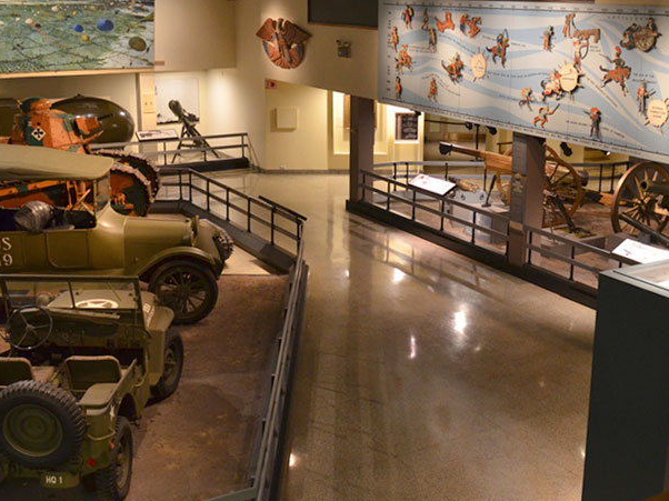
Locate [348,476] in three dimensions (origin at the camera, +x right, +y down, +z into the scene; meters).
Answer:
(0.13, 2.12, 8.41)

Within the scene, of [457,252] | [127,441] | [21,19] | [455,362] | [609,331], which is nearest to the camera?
[609,331]

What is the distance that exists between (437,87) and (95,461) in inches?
412

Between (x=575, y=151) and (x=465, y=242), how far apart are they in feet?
26.1

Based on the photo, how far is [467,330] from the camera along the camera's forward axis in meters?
11.9

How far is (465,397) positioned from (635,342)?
4116mm

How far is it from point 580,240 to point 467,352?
475 cm

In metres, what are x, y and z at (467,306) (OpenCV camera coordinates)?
(1.94, 0.81, 12.92)

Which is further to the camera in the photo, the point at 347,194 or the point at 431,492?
the point at 347,194

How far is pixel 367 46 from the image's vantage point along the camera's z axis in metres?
17.8

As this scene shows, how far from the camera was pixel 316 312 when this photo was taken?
12.6m

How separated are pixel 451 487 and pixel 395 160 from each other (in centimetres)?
1540

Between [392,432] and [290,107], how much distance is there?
14483 mm

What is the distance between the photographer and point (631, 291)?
19.8ft

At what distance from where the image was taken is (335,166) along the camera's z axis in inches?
905

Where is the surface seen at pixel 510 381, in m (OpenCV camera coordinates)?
(2.06, 1.53, 10.40)

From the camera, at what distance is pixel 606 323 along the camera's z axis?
6228 mm

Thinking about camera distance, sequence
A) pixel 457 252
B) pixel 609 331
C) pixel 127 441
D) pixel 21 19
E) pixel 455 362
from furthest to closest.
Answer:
pixel 21 19 > pixel 457 252 > pixel 455 362 > pixel 127 441 > pixel 609 331

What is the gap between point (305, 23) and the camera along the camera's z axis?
20.1 metres

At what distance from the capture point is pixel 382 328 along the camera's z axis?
12.0m

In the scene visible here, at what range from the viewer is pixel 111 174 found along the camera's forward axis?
53.1ft

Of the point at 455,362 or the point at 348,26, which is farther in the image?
the point at 348,26

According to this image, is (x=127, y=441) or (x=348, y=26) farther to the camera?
(x=348, y=26)
